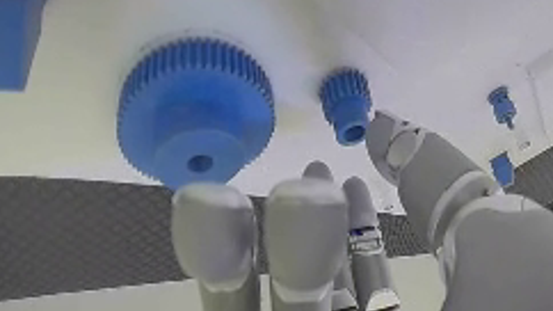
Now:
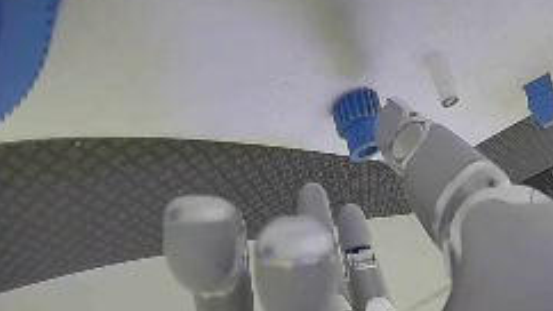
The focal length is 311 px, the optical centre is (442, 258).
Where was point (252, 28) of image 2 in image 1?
[333, 151]
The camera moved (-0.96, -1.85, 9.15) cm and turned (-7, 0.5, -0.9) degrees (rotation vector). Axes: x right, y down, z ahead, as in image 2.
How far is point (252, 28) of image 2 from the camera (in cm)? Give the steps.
In image 1: (333, 151)
Lens distortion: too large to triangulate
Estimated depth ≈ 6.9 cm
